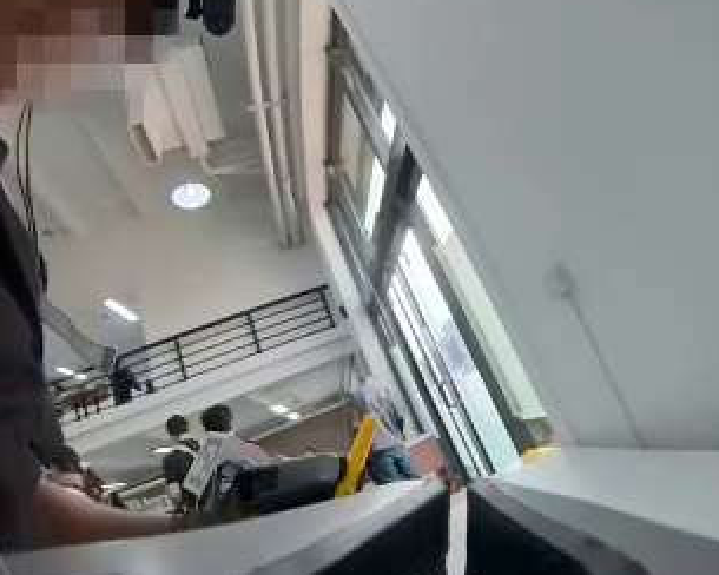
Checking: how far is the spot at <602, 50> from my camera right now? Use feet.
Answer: ~1.9 feet
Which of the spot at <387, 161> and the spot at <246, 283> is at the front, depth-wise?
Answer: the spot at <387, 161>
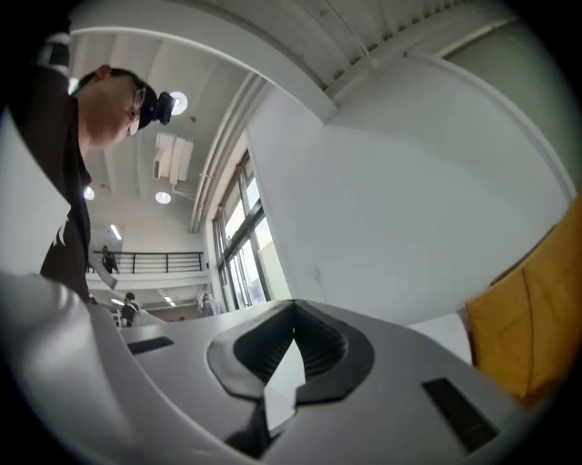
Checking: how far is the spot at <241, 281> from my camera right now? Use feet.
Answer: ~9.6 feet
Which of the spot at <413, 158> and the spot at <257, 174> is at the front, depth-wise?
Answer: the spot at <413, 158>
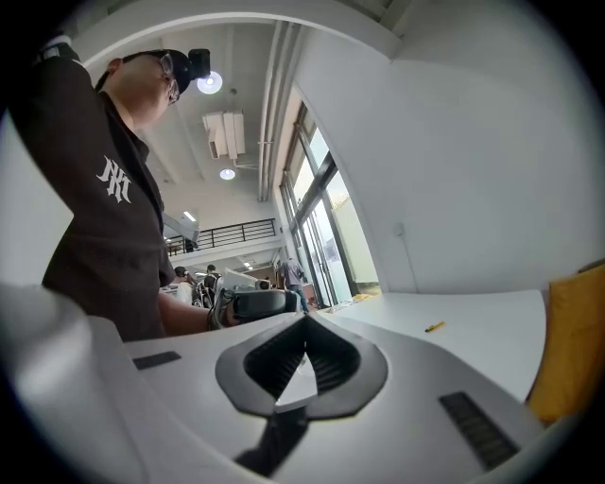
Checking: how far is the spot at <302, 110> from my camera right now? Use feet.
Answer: ~8.7 feet
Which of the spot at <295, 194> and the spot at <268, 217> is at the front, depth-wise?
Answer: the spot at <295, 194>
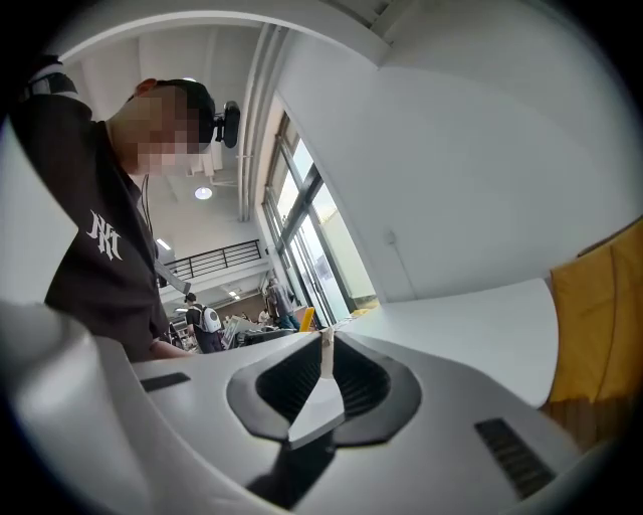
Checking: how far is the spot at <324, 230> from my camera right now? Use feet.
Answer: ~8.4 feet
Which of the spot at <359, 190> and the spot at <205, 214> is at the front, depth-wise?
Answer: the spot at <359, 190>
